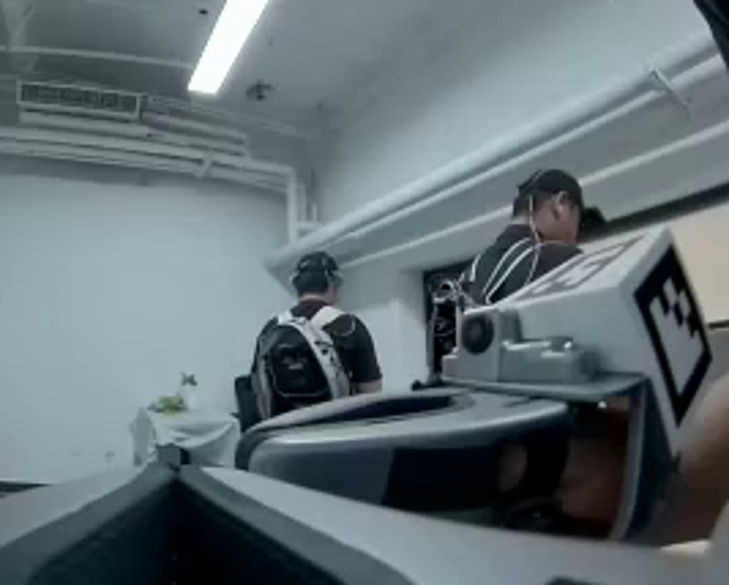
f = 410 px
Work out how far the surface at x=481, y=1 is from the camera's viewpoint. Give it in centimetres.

Around 251.7 cm

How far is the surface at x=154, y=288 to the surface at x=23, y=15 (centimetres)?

Around 241.4 cm

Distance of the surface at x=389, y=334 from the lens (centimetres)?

Around 335.4 cm

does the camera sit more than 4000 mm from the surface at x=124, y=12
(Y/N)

N

